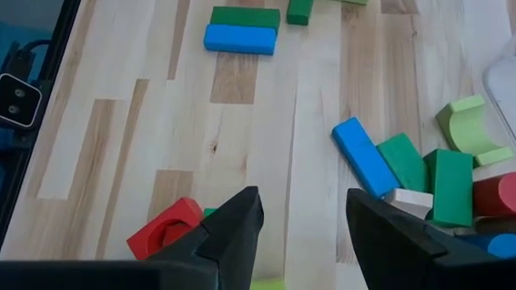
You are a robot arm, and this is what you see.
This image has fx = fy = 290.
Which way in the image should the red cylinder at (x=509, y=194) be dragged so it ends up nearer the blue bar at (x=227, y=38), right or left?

left

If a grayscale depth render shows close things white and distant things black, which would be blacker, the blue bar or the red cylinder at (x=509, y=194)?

the blue bar

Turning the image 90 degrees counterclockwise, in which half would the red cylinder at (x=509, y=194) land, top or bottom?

top

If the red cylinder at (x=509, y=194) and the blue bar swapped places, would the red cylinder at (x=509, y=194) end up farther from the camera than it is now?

yes

